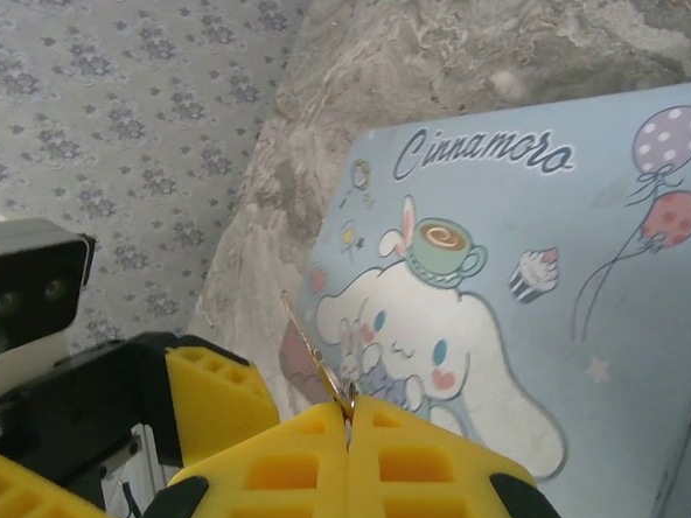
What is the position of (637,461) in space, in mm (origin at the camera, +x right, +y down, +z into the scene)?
(58, 40, 91)

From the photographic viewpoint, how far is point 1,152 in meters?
0.537

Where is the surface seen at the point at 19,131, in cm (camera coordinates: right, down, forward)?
(-39.4, -15.4, 54.0)

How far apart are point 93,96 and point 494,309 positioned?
609mm

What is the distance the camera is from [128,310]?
0.639 meters

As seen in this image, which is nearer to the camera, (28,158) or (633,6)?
(633,6)

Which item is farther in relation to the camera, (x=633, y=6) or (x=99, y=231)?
(x=99, y=231)

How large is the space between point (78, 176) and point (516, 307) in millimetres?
610

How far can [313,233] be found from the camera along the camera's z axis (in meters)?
0.408

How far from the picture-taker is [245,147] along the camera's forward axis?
669mm

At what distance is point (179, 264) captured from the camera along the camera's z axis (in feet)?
2.153

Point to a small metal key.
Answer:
[332,378]

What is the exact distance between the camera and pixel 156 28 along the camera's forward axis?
23.05 inches

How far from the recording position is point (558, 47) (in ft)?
0.774

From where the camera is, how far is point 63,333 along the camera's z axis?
0.566ft

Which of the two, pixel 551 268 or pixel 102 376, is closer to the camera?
pixel 551 268

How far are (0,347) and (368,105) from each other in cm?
32.3

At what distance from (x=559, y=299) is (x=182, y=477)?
94 mm
